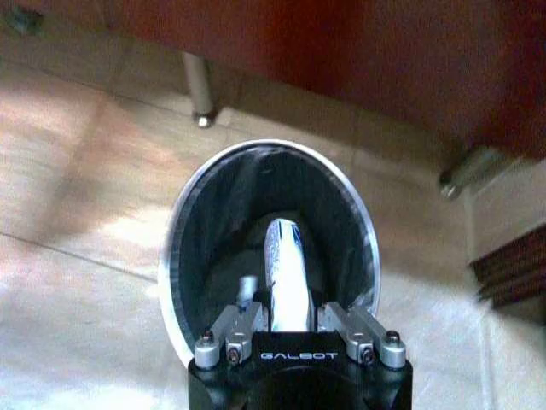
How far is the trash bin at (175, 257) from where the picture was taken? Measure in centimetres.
29.1 centimetres
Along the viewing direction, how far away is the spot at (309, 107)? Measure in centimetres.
72.0 centimetres
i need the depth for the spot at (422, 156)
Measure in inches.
27.7 inches
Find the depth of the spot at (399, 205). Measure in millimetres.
652 millimetres
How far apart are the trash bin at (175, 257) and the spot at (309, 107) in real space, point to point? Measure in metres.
0.527 metres
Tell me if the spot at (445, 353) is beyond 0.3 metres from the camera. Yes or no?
yes
